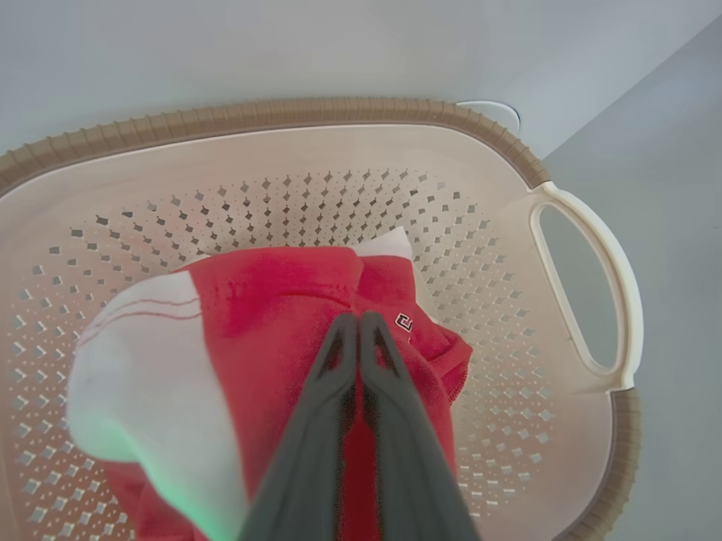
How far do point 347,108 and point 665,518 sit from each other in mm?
432

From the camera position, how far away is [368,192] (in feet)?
0.737

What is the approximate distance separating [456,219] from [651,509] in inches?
12.86

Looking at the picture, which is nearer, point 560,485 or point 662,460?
point 560,485

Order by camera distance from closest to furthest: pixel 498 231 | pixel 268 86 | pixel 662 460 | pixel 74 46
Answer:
pixel 74 46, pixel 268 86, pixel 498 231, pixel 662 460

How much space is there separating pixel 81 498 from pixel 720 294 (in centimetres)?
62.7

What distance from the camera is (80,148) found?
0.155 metres

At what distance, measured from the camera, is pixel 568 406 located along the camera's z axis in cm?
19.0

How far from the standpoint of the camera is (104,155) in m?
0.160

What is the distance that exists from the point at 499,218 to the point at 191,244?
0.594ft

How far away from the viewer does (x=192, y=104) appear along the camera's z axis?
156 millimetres

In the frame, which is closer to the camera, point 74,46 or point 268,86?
point 74,46

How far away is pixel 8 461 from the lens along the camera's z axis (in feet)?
0.531

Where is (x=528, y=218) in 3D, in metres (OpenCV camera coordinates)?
(0.090, -0.028, 0.197)

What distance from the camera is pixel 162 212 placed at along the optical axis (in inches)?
7.66

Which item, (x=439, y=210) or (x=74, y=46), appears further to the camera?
(x=439, y=210)

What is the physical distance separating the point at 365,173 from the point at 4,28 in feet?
0.518

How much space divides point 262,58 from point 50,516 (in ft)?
0.760

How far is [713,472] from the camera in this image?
1.120ft

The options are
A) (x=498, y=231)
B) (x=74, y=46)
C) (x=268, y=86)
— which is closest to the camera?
(x=74, y=46)

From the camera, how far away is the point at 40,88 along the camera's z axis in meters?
0.129

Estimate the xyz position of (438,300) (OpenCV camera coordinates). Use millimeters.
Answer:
(54, 21, 258)

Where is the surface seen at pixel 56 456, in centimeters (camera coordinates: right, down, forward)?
(-15.4, 9.5, 18.1)
